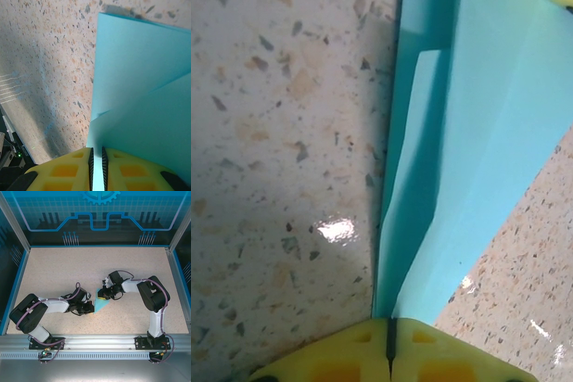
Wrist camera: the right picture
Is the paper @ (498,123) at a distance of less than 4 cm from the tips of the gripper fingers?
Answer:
nope
